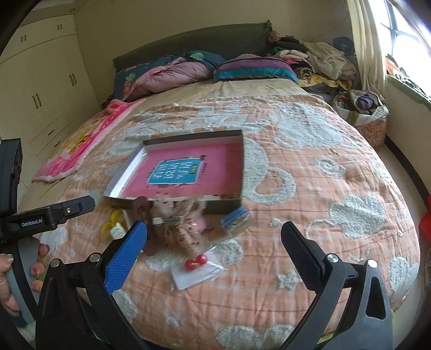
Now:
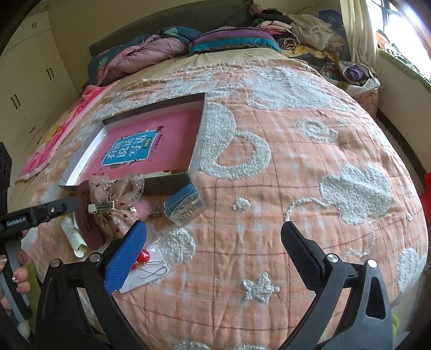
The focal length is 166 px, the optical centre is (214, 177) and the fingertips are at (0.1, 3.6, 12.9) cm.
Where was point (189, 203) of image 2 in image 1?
[240, 221]
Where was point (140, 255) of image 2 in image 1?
[199, 258]
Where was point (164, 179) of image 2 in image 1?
[220, 203]
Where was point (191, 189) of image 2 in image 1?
[242, 211]
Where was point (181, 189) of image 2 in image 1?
[234, 210]
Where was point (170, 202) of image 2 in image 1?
[225, 220]
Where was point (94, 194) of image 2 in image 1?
[160, 209]
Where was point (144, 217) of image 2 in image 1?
[201, 230]
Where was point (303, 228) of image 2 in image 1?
[317, 240]
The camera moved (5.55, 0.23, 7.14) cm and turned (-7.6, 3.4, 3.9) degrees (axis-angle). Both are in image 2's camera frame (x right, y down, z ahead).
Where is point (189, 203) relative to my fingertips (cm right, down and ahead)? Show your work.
Same point in image 1: (240, 221)
Lens distortion: small
With the camera's turn undone = (240, 221) rotated by (7.6, -3.4, -3.9) degrees = (232, 196)
Disparity in x = 232 − 189 = 43 px
Pixels from centre = 232 − 214 = 18 px
Depth = (focal length × move right − pixels from centre × move ahead) ÷ disparity = (166 × 5.55 − 18 × 7.14) ÷ 43 = (921.3 − 128.52) ÷ 43 = 792.78 ÷ 43 = 18.4 cm
Right of the camera = (x − centre x) × depth ÷ focal length = (189 − 214) × 18.4 ÷ 166 = -2.8 cm
Down from the camera = (y − centre y) × depth ÷ focal length = (203 − 177) × 18.4 ÷ 166 = 2.9 cm
Offset = (right, down, depth) − fingertips = (-2.8, 2.9, 18.4) − (0.1, 3.6, 12.9) = (-2.9, -0.7, 5.5) cm
If I closed now, would that point be between the fingertips? no
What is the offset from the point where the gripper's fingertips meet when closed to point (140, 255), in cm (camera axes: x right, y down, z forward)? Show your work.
Same point in image 1: (199, 258)
Lens distortion: too large to triangulate
Estimated depth ≈ 15.3 cm
Right of the camera ≈ -8.0 cm
Down from the camera ≈ 8.5 cm
Offset = (right, down, depth) − fingertips = (-8.0, 8.5, 15.3) − (0.1, 3.6, 12.9) = (-8.1, 4.9, 2.4) cm
If I closed now, would that point be between the fingertips? no
